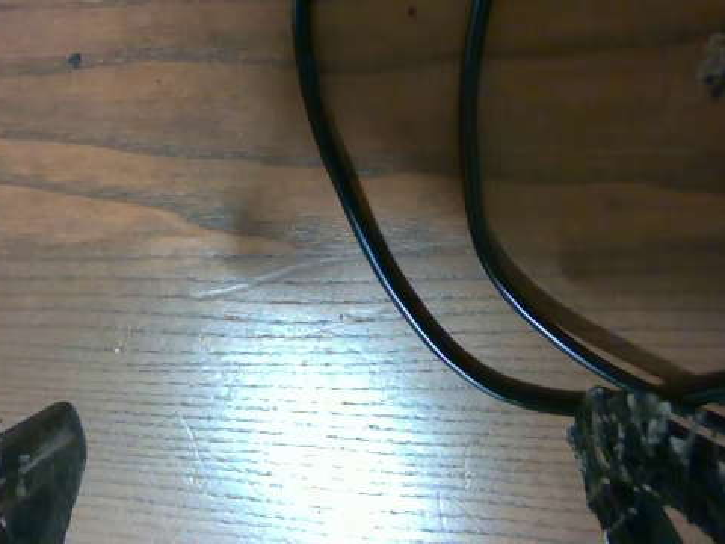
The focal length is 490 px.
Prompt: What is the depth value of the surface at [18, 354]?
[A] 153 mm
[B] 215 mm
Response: [A]

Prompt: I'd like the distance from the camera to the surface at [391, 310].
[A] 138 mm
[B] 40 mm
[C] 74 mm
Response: [A]

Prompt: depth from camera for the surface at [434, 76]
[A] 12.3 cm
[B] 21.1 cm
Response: [A]

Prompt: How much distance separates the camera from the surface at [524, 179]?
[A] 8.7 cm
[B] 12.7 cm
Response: [B]

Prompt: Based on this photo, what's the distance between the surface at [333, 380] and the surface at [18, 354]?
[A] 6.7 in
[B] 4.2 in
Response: [B]

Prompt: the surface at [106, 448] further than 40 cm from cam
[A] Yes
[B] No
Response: [B]

